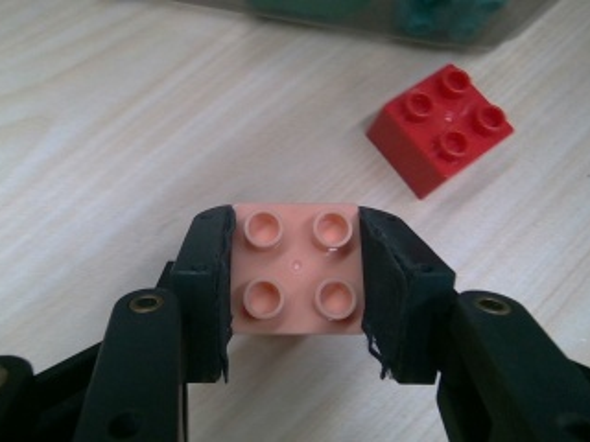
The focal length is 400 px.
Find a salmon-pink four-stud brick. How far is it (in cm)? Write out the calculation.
Pixel: (295, 271)
Edges: (297, 205), (297, 332)
Apparent size = 332 - 205 = 127 px
Real size: about 3.0 cm
Distance from the camera = focal length * real size / apparent size = 400 * 3.0 / 127 = 9.4 cm
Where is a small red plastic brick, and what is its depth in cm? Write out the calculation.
Pixel: (439, 124)
Edges: (391, 161), (481, 95)
Apparent size = sqrt((481 - 391)^2 + (161 - 95)^2) = 112 px
Real size: about 3.5 cm
Distance from the camera = focal length * real size / apparent size = 400 * 3.5 / 112 = 12.5 cm
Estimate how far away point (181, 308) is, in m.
0.077
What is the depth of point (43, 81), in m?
0.147
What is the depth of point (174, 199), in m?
0.136
